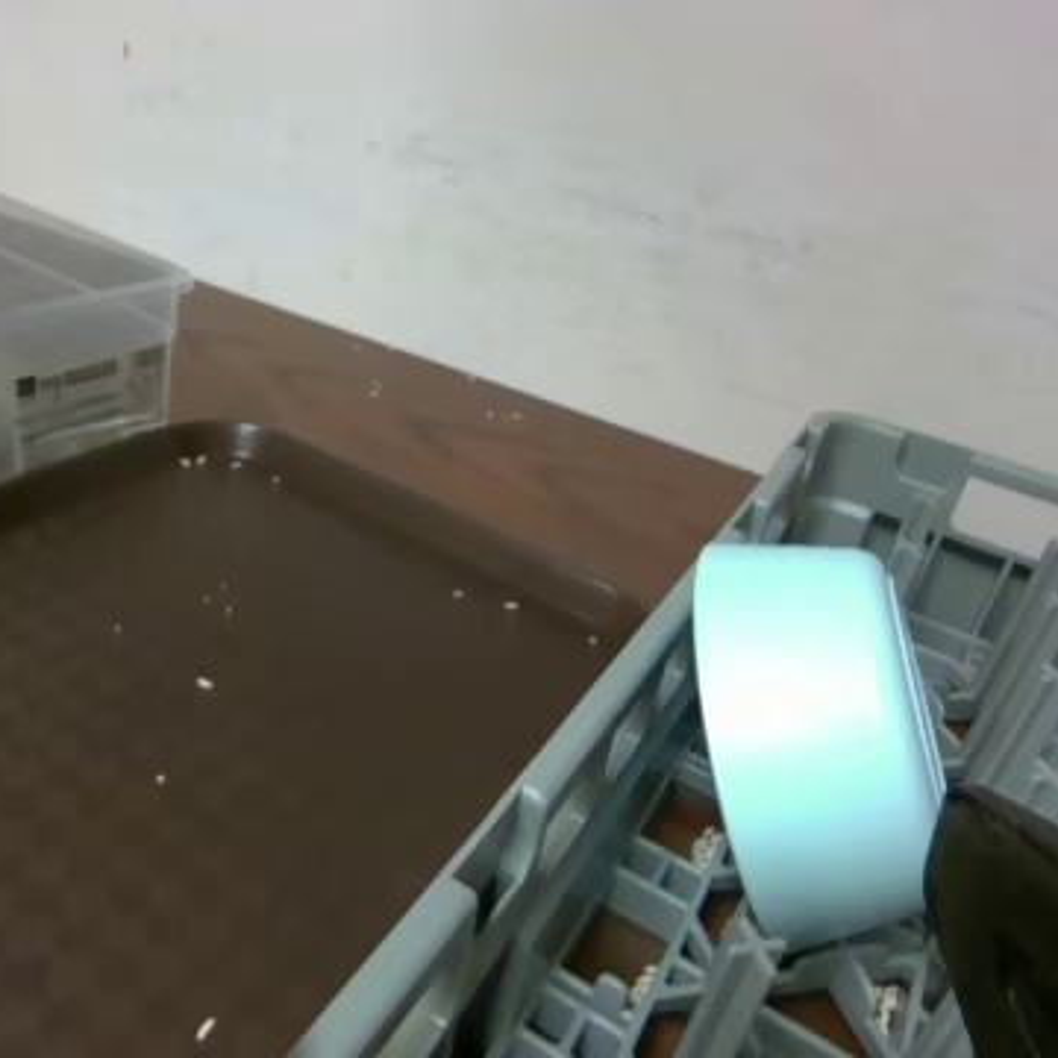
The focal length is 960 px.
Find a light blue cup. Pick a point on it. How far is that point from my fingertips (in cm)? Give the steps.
Where the fingertips would meet: at (441, 874), depth ≈ 9.5 cm
Light blue cup: at (815, 706), depth ≈ 23.0 cm
Ahead = object depth - fingertip depth = 23.0 - 9.5 = 13.5 cm
Right of the fingertips ≈ 9.0 cm
Down from the fingertips ≈ 0.9 cm
Distance = √(ahead² + right² + down²) = √(13.5² + 9.0² + 0.9²) = 16.2 cm
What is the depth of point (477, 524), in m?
0.48
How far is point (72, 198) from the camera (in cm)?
84.3
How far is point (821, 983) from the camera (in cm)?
27.9
